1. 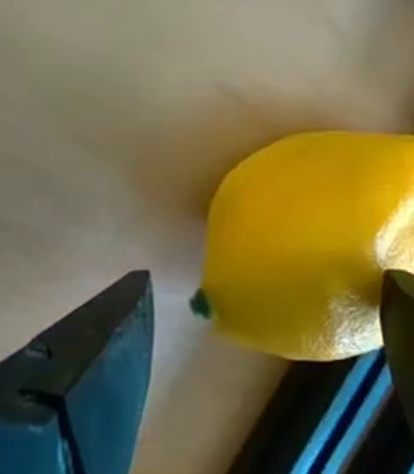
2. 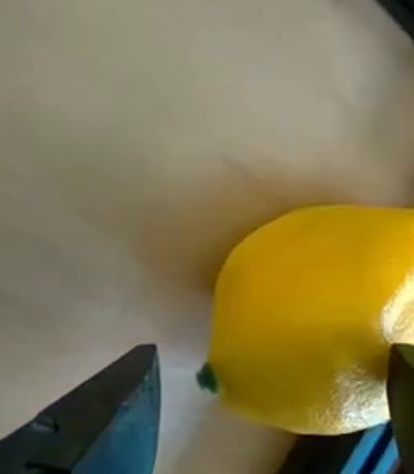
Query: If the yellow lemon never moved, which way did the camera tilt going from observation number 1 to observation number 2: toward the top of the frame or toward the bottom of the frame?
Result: Toward the top of the frame.
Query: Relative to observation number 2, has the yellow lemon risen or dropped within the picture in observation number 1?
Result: Risen.
